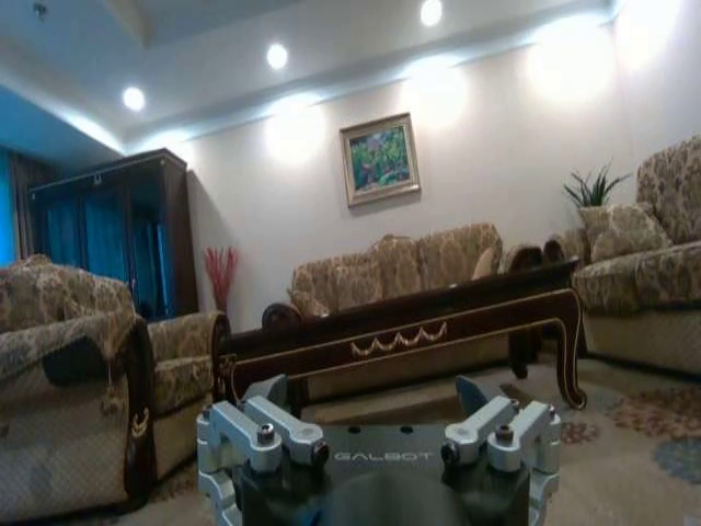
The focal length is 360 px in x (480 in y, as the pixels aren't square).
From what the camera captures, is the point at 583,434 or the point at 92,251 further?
the point at 92,251

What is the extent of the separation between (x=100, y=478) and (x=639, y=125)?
467.2 centimetres

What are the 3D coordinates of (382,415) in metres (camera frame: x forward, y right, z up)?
(2.071, 0.162, -0.648)

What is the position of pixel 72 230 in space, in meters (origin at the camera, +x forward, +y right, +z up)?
(3.704, -2.967, 0.289)

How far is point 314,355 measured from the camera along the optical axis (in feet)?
5.60

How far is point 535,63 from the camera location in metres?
3.76

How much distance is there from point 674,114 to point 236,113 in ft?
13.90

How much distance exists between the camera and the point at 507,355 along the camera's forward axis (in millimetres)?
2734

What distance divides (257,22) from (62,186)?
2.44m

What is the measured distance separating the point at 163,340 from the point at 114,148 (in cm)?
249.4

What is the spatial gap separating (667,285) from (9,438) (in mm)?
3003

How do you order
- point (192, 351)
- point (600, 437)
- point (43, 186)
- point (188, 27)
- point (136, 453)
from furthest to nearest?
point (43, 186), point (188, 27), point (192, 351), point (136, 453), point (600, 437)

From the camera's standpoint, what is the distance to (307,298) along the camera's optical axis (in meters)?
3.08

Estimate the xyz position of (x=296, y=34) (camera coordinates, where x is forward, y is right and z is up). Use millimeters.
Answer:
(3355, -556, 1652)

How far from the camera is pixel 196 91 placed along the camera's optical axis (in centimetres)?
377.7

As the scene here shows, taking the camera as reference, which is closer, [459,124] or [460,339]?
[460,339]

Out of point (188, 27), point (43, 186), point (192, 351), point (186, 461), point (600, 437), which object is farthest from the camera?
point (43, 186)

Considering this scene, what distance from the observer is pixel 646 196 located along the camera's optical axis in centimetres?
240.3

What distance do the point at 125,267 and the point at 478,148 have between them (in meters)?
3.78

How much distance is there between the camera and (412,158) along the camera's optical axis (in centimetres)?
380.5

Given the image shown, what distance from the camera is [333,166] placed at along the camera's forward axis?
12.761 ft

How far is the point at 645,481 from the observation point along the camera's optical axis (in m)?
0.99

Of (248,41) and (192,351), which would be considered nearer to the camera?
(192,351)
